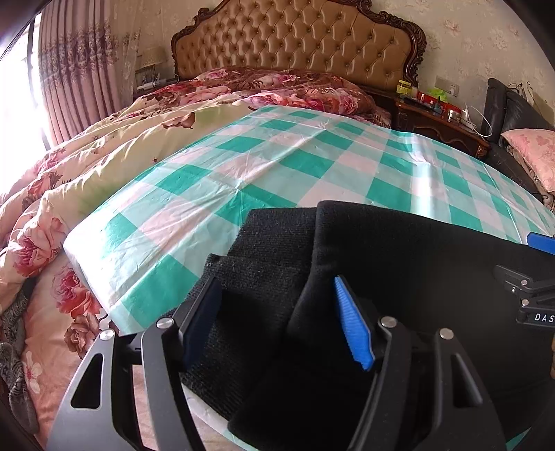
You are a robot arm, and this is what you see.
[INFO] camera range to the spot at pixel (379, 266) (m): 0.124
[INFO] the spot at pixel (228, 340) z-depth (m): 0.095
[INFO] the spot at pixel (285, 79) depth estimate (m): 0.957
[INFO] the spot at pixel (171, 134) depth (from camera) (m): 0.406
